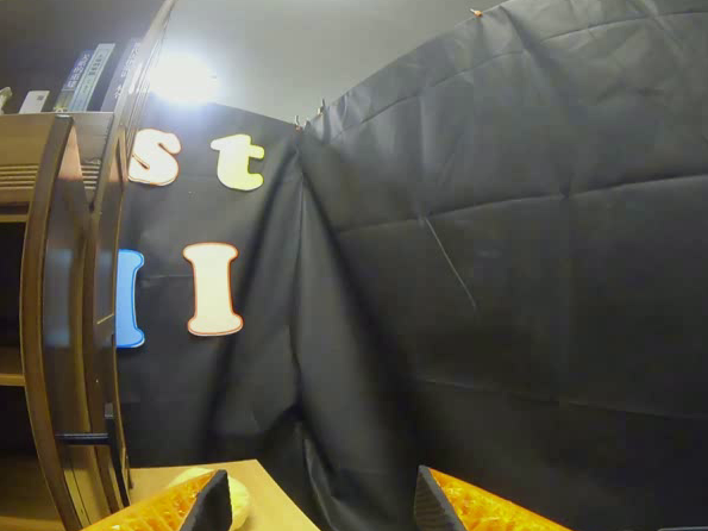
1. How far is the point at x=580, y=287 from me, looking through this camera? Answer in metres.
Maybe 0.508 m.
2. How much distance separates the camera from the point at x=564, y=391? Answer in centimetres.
Close to 49.6 cm.
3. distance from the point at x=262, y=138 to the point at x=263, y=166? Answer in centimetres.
It comes to 15.4 cm.
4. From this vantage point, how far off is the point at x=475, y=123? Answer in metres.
It's 0.725 m away.
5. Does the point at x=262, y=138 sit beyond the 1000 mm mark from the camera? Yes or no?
yes
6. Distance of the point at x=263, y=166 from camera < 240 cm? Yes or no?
yes
